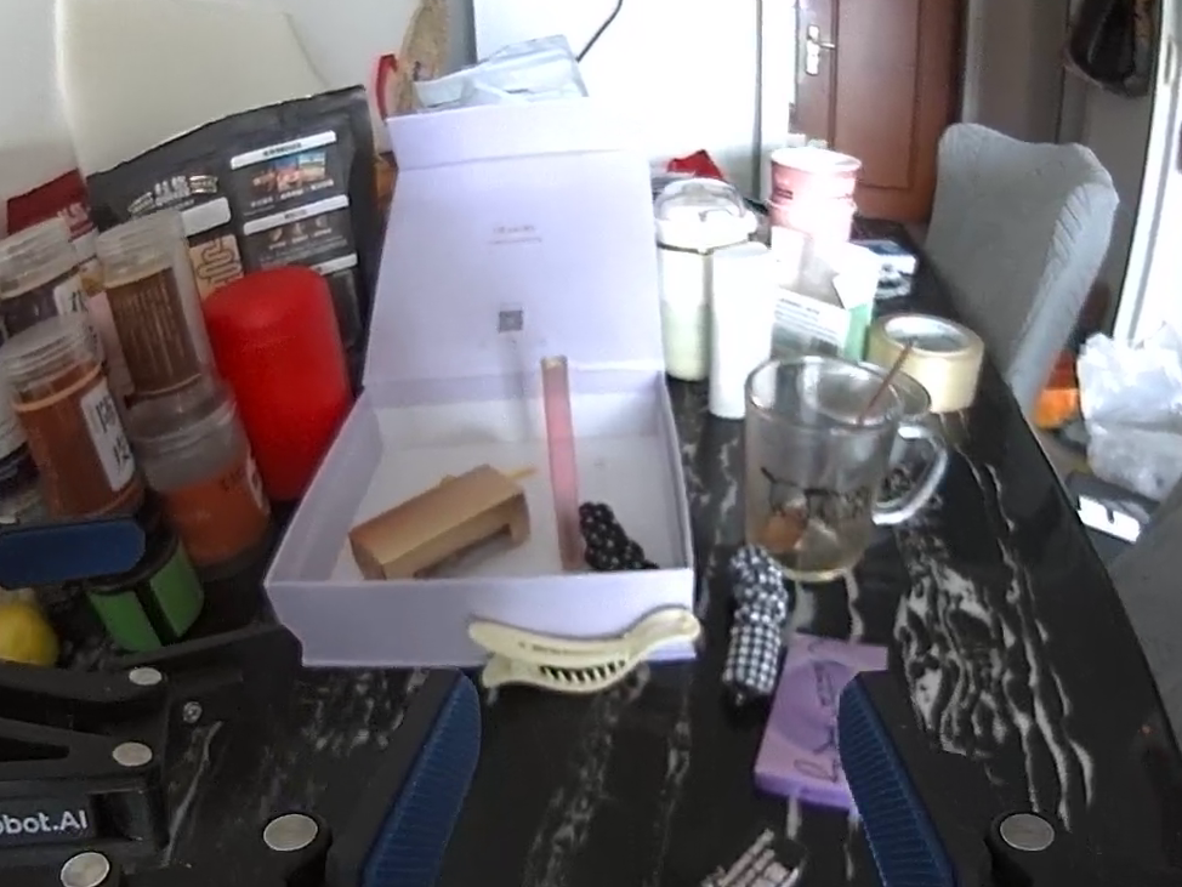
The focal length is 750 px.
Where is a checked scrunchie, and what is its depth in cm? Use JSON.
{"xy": [753, 629], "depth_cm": 36.3}
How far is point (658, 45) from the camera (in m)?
1.02
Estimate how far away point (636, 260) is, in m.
0.56
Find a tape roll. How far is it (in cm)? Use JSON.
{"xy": [924, 359], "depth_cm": 57.6}
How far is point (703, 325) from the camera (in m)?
0.60
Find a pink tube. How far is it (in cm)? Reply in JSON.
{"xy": [560, 458], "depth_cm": 39.1}
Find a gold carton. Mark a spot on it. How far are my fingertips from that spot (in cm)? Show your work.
Where the fingertips would meet: pixel (665, 690), depth ≈ 12.9 cm
Gold carton: pixel (438, 523), depth ≈ 41.3 cm
Forward = object depth − fingertip depth = 41.3 − 12.9 = 28.4 cm
Right of the fingertips ≈ -12.6 cm
Down from the fingertips ≈ -1.5 cm
Total distance = √(forward² + right² + down²) = √(28.4² + (-12.6)² + (-1.5)²) = 31.1 cm
